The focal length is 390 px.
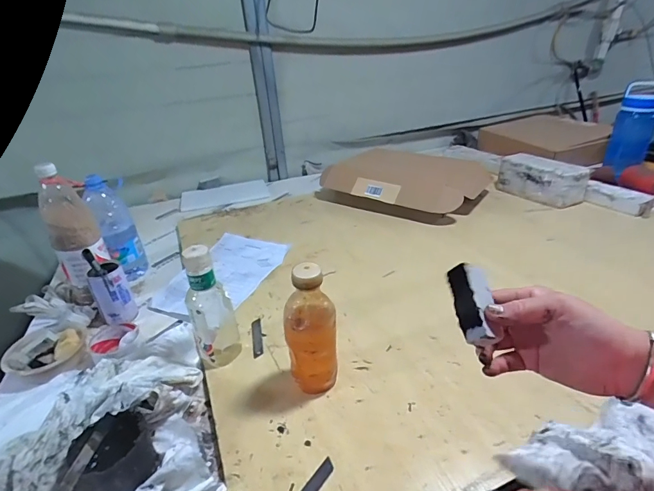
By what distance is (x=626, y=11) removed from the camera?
146.1 centimetres

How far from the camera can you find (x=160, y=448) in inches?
21.64

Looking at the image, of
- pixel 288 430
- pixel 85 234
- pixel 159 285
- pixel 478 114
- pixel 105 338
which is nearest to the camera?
pixel 288 430

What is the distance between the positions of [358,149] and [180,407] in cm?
110.7

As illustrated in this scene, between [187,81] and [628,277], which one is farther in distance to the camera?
[187,81]

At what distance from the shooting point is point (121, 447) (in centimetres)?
53.5

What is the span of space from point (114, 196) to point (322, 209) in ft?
1.756

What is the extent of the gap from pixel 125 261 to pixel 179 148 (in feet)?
1.941

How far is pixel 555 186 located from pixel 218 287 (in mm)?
904

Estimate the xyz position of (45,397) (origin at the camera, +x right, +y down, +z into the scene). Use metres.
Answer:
(-0.446, 0.241, 0.627)

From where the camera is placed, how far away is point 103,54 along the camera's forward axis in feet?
3.761

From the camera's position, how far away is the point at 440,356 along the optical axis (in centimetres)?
64.2

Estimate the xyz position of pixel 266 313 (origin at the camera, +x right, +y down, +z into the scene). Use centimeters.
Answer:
(-11.8, 13.4, 77.2)

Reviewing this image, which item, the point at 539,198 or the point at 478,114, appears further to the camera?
the point at 478,114

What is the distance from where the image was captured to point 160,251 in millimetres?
1023

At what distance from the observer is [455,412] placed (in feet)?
1.800

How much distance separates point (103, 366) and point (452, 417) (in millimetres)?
526

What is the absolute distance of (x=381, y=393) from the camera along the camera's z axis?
58.7 cm

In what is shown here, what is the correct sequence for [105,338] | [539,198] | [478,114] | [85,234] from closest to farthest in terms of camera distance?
[105,338] → [85,234] → [539,198] → [478,114]

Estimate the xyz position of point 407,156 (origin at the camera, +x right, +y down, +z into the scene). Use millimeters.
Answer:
(248, -274, 1216)

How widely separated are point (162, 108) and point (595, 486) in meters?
1.382

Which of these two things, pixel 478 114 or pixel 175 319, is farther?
pixel 478 114

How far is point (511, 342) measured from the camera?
379 mm
